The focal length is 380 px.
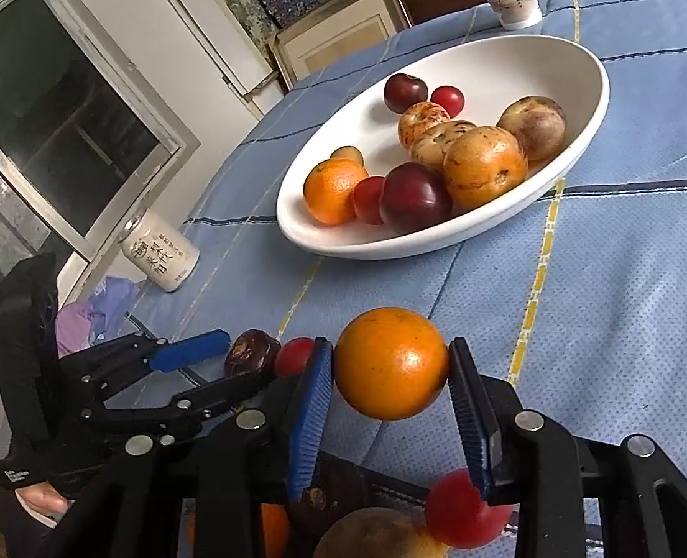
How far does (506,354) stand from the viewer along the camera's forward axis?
0.152 m

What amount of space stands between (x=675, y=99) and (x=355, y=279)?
0.824ft

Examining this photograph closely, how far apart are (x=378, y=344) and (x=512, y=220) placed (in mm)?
127

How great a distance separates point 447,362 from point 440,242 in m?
0.080

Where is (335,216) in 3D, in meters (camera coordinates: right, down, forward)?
(-0.006, -0.041, 0.251)

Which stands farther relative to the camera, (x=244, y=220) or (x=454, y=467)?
(x=244, y=220)

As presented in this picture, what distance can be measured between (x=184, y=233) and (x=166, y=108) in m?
1.058

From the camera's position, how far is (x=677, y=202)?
0.130m

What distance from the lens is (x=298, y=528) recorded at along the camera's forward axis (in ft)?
0.455

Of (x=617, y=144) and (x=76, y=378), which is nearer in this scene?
(x=617, y=144)

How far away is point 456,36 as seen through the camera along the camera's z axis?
1.405ft

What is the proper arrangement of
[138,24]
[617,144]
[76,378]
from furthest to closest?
[138,24]
[76,378]
[617,144]

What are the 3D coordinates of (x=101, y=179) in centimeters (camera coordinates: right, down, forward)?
(-92.8, -35.0, 120.4)

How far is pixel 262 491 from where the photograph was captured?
0.070m

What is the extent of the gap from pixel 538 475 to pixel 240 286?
0.299m

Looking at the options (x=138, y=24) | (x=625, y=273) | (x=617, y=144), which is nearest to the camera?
(x=625, y=273)

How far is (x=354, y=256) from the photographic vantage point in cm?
20.4

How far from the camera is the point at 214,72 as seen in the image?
1.358 meters

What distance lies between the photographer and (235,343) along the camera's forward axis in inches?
9.56

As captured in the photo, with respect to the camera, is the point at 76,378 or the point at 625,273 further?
the point at 76,378

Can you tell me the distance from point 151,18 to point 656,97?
5.362 ft

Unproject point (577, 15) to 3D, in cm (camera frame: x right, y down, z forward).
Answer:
(25.3, -29.3, 29.1)

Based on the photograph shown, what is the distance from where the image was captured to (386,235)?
227 mm
